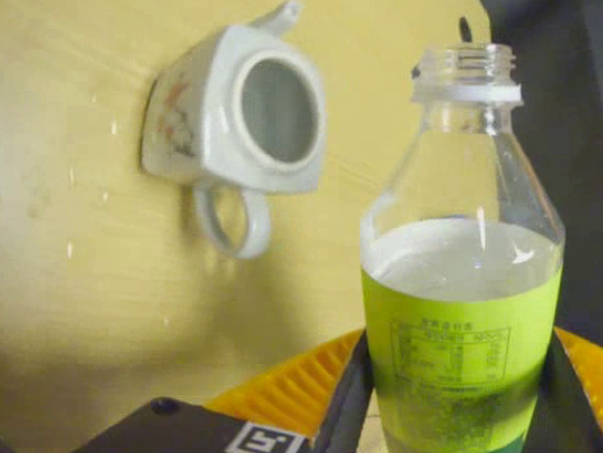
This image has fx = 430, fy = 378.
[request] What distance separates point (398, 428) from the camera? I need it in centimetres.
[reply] 12.6 cm.
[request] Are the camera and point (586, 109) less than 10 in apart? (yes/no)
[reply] no
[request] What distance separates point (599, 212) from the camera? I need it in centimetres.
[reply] It's about 47.6 cm away.
